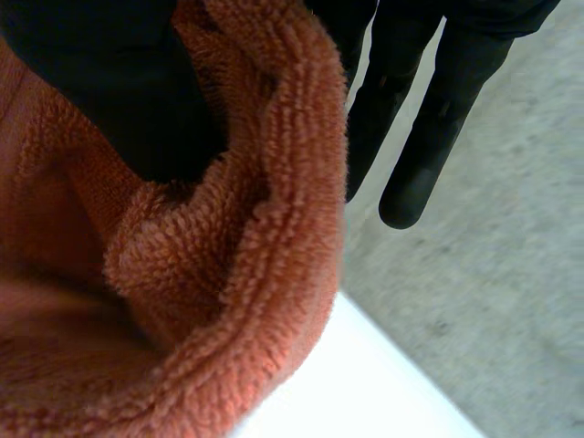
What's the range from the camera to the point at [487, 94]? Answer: about 58.0 cm
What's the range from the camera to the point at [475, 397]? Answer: about 53.9 cm
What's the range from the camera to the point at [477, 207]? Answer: about 56.6 cm
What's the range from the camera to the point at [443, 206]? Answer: about 58.6 cm
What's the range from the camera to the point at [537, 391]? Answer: about 51.1 cm
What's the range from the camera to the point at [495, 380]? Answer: about 53.2 cm
